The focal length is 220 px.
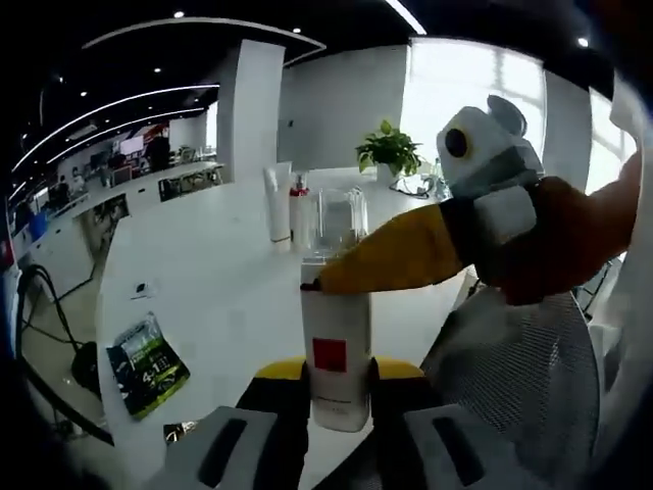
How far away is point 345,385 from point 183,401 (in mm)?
211

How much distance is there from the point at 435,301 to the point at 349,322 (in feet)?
1.010

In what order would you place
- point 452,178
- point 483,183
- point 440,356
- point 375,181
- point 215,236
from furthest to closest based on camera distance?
1. point 375,181
2. point 215,236
3. point 440,356
4. point 452,178
5. point 483,183

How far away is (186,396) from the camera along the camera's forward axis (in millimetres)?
159

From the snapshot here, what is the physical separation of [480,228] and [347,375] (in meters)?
0.083

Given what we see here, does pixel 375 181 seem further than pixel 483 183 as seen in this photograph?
Yes

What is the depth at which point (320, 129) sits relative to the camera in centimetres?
283.5

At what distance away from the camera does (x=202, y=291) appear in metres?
0.316

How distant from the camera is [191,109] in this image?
11.957 feet

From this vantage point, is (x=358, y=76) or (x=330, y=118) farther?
(x=330, y=118)

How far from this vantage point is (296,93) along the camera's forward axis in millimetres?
2800

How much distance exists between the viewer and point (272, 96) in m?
2.235

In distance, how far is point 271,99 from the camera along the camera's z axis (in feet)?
7.387

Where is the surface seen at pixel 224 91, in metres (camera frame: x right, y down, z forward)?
(-1.497, -2.230, 1.953)

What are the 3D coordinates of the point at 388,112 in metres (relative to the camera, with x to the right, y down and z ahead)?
(0.651, -1.827, 2.223)

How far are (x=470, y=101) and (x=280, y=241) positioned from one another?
8.643 ft

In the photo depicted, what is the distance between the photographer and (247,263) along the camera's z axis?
0.397m

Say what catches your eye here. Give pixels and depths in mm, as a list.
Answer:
- desk (219,296): 312 mm
